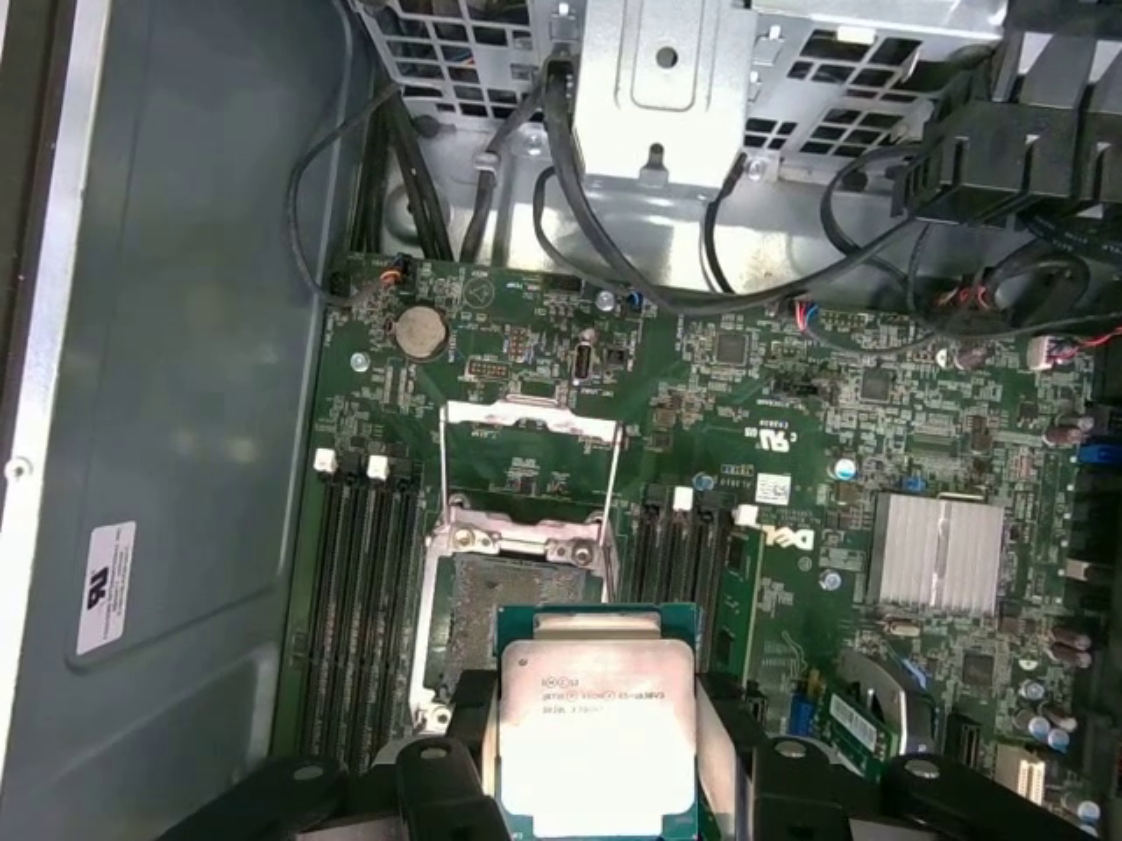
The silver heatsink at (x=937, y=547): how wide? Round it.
5 cm
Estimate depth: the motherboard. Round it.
28 cm
